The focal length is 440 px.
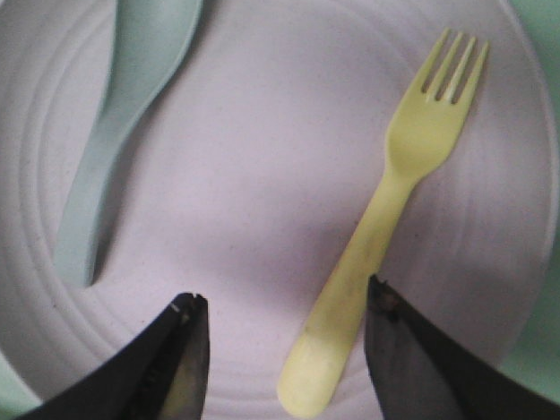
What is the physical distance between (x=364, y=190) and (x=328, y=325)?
0.183 ft

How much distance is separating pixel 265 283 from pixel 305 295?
1.8 cm

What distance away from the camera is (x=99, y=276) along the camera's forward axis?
191 mm

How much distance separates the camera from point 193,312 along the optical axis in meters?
0.100

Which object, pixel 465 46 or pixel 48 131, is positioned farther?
pixel 48 131

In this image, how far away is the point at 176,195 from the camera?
18.6 centimetres

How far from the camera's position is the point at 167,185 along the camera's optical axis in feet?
0.611

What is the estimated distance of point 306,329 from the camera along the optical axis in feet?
0.590

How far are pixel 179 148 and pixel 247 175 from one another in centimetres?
3.1

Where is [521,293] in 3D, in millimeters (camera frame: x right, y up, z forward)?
(84, -29, 157)

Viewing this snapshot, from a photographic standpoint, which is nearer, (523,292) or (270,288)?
(523,292)

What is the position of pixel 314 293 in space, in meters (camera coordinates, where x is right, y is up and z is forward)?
(0.014, -0.035, 0.185)

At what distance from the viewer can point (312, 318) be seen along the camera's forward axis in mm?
180

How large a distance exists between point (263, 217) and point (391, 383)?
0.099 metres

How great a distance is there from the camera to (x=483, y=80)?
0.544 ft

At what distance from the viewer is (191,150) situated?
0.605 feet

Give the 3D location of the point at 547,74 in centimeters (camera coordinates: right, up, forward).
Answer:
(10.3, 5.2, 17.1)

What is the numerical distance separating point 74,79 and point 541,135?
0.185 meters

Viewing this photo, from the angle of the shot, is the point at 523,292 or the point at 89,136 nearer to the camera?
the point at 523,292

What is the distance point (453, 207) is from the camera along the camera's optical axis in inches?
7.01

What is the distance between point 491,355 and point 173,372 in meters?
0.121
